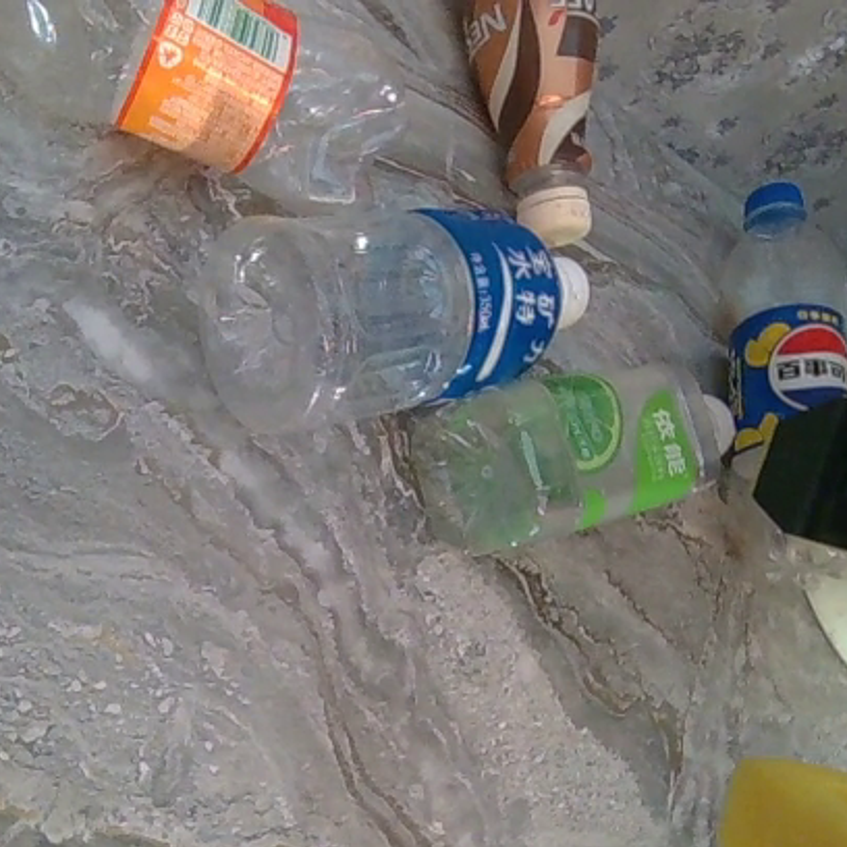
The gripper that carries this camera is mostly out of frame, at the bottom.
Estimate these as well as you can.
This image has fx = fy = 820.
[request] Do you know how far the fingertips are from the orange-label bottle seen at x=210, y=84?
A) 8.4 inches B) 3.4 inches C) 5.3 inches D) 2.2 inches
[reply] A)
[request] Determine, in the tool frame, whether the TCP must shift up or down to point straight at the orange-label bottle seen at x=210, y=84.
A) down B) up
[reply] B)
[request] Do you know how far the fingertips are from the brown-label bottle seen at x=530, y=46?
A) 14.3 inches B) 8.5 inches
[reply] A)
